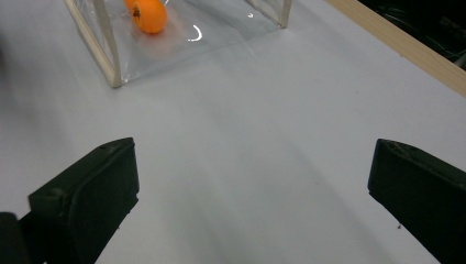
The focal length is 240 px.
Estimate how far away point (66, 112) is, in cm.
22.8
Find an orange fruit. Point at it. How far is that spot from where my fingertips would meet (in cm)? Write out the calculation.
Where the fingertips would meet: pixel (251, 145), depth ≈ 11.2 cm
Orange fruit: pixel (147, 14), depth ≈ 28.0 cm
Forward = object depth - fingertip depth = 28.0 - 11.2 = 16.8 cm
Right of the fingertips ≈ -10.9 cm
Down from the fingertips ≈ -14.4 cm
Straight-line distance = √(forward² + right² + down²) = √(16.8² + (-10.9)² + (-14.4)²) = 24.7 cm
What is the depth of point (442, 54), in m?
1.359
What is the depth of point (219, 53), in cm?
29.2
